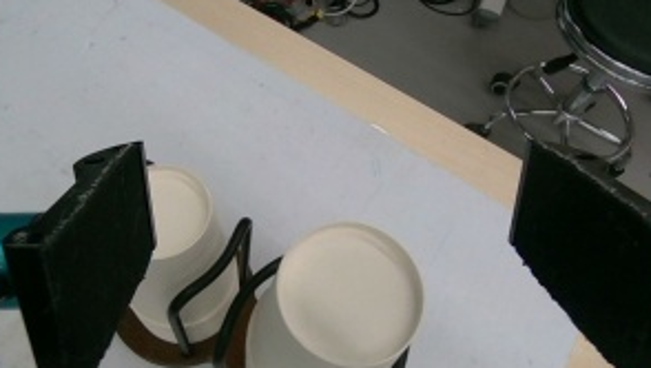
depth to the point at (x=266, y=1) ... 150.4cm
measured depth of the point at (x=508, y=27) ... 159.2cm
range to the point at (x=488, y=87) ... 144.6cm
the point at (x=23, y=346) ↔ the point at (x=266, y=1) distance ... 136.4cm
the point at (x=508, y=27) to the point at (x=488, y=87) straight line ... 28.5cm
depth reading for the point at (x=167, y=76) ... 46.6cm
the point at (x=23, y=346) depth beyond the point at (x=567, y=247) ... 23.0cm
